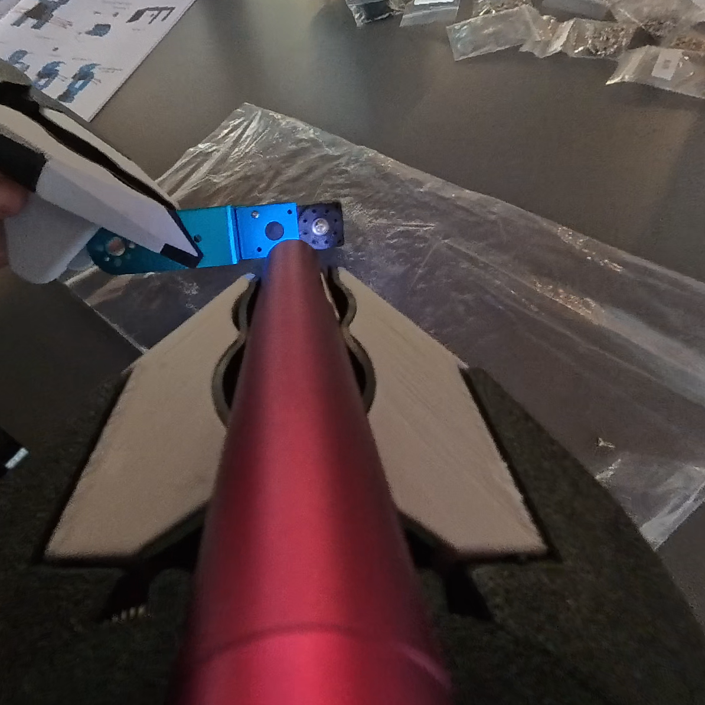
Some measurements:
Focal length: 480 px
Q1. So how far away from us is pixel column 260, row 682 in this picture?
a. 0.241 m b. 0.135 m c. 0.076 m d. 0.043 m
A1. d

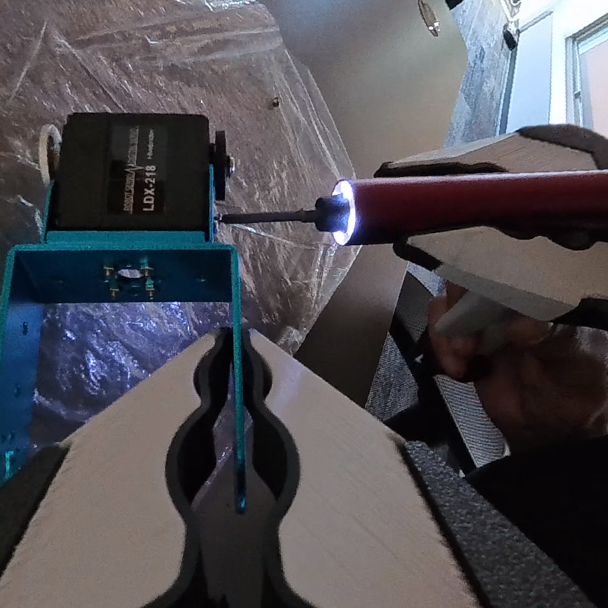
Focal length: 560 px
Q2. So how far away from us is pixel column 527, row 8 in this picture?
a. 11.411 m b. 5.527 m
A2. b

